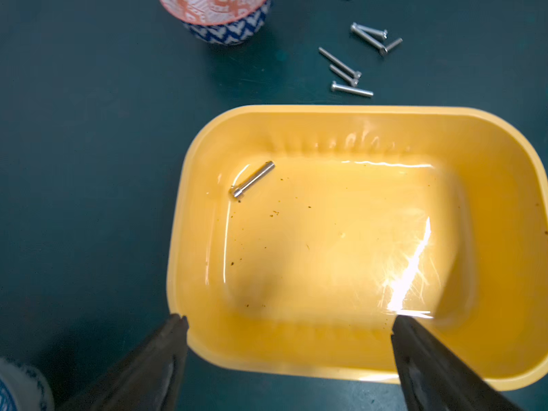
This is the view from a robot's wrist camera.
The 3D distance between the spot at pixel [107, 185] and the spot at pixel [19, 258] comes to 10.0 centimeters.
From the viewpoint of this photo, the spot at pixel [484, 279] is 17.8 centimeters away.
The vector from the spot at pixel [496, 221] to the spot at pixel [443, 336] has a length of 9.6 centimeters.
